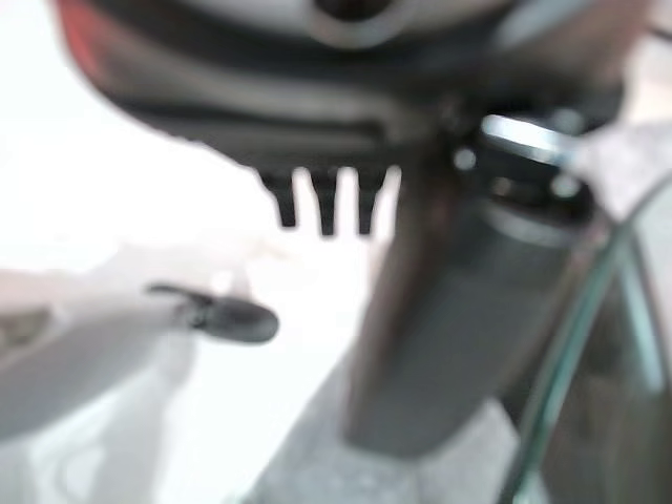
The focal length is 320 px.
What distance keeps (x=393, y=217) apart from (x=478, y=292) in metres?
0.024

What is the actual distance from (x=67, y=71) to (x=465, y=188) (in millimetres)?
650

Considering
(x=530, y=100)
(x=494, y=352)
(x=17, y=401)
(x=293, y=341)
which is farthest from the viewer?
(x=293, y=341)

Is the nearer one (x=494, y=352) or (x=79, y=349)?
(x=494, y=352)

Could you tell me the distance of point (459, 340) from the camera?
7.3 centimetres

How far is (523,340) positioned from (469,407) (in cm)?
3.3

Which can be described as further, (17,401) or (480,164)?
(17,401)

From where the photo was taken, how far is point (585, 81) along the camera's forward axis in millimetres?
49

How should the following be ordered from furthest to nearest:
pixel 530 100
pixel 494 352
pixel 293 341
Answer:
1. pixel 293 341
2. pixel 494 352
3. pixel 530 100

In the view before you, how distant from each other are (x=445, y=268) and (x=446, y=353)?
2.7cm

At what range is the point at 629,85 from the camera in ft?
0.177

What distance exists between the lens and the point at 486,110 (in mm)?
50

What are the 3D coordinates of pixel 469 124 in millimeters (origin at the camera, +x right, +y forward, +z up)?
(19, 52, 23)

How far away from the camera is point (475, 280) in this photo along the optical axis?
60mm

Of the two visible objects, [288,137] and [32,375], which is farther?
[32,375]

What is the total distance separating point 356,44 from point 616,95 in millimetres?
45

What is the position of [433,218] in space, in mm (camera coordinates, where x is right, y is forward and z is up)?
(16, 61, 9)

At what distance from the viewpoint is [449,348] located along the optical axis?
76mm

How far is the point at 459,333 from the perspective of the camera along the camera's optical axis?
0.072 meters

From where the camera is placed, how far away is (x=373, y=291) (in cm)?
8.7

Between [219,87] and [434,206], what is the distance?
4.1cm

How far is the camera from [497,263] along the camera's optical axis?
0.056 m

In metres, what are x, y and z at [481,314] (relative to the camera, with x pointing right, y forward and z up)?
(0.027, 0.066, -0.010)
